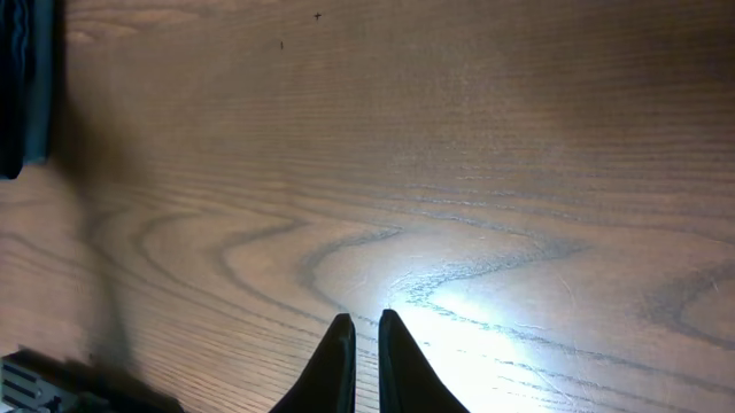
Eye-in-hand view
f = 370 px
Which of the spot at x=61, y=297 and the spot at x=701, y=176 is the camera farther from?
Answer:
the spot at x=61, y=297
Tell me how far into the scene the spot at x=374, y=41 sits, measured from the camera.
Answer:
0.269 m
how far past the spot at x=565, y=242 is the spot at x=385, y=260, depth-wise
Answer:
0.049 m
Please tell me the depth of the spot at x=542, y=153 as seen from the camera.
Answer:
0.227 m
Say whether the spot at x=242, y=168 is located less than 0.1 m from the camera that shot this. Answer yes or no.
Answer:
no
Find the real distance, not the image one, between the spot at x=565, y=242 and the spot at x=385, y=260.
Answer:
0.118 m
